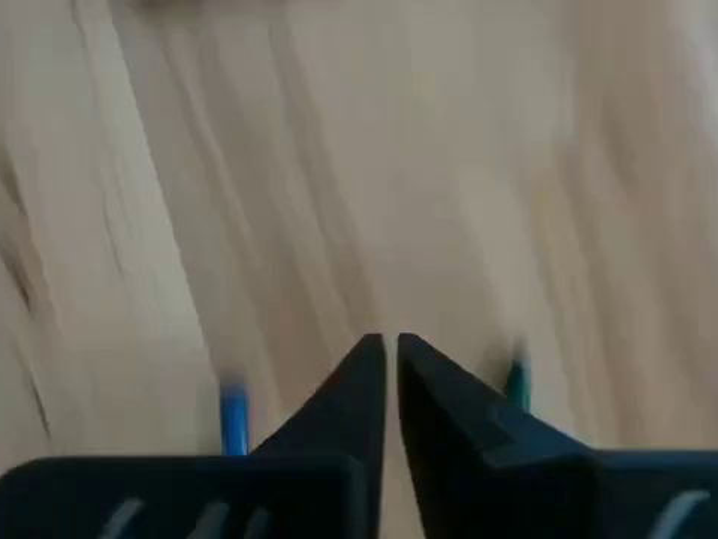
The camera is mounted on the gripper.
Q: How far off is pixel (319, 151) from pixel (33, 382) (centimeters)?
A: 11.5 centimeters
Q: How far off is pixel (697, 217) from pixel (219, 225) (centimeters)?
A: 14.4 centimeters
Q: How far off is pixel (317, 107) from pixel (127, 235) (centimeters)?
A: 7.2 centimeters
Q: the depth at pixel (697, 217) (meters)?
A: 0.145 meters
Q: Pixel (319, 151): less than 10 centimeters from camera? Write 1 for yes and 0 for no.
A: 0
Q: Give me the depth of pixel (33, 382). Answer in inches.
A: 5.9 inches
